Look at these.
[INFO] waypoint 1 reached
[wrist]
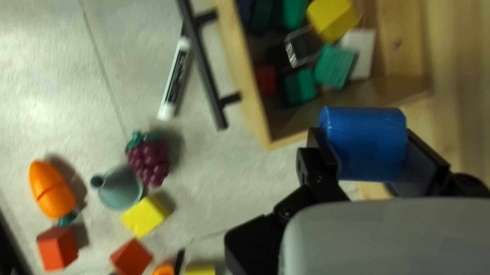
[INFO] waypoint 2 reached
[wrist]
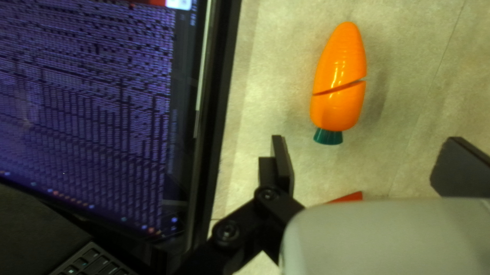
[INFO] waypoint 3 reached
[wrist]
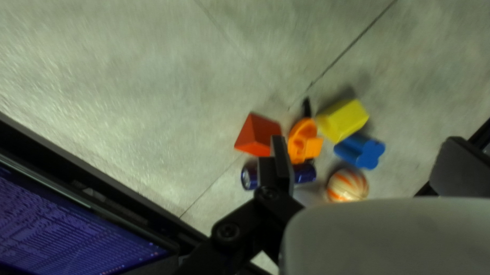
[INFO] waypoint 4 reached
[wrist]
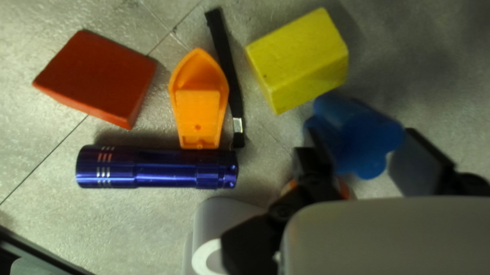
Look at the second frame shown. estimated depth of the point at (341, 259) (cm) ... 6.6
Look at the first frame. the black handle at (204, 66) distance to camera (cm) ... 25.5
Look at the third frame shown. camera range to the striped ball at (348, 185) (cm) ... 33.1
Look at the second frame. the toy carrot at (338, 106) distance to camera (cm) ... 17.9
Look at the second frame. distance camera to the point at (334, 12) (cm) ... 18.7
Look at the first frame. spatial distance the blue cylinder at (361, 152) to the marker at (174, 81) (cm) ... 24.0
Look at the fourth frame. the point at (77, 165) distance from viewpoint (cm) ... 14.4
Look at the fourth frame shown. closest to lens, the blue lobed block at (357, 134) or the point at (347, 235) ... point at (347, 235)
